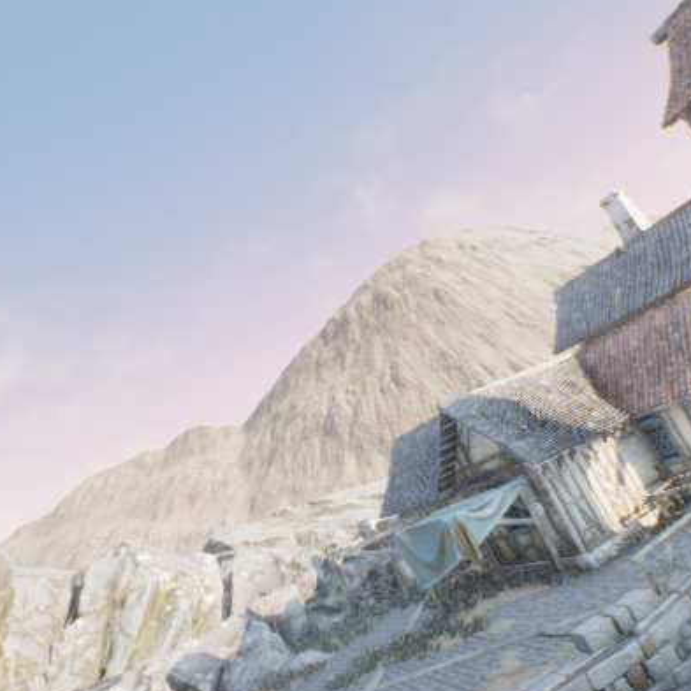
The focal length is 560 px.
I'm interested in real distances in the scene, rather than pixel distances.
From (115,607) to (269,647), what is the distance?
7910 millimetres

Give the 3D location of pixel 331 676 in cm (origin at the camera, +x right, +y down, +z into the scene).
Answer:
(-49, 1006, 1650)

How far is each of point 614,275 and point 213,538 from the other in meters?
31.2

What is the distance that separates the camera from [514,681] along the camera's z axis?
11.9 metres

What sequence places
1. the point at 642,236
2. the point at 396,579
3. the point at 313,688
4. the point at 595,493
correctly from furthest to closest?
the point at 642,236 > the point at 396,579 > the point at 595,493 > the point at 313,688

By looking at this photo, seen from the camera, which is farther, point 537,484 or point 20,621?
point 20,621

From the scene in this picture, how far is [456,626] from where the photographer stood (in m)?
16.7

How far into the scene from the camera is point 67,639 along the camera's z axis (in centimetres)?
2290

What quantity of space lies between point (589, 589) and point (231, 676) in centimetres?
1299

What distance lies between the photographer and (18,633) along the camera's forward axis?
22714 millimetres

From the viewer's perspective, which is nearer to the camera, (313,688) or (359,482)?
(313,688)

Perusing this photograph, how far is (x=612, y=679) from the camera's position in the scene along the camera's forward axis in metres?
11.1

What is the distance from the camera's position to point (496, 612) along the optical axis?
16.9 meters

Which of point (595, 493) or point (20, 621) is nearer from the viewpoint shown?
point (595, 493)

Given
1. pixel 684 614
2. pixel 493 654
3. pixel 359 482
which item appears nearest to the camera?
pixel 684 614

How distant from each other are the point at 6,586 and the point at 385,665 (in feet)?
65.7

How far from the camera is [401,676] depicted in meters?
14.9

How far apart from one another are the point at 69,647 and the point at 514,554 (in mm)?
18762

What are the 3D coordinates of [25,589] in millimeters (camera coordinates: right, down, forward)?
(-15587, 11917, 25182)

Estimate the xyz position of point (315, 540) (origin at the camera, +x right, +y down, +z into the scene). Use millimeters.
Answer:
(-1896, 11554, 32329)

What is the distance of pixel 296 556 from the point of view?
30.0m

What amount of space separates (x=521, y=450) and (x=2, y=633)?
2272 cm

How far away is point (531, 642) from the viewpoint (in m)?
13.5
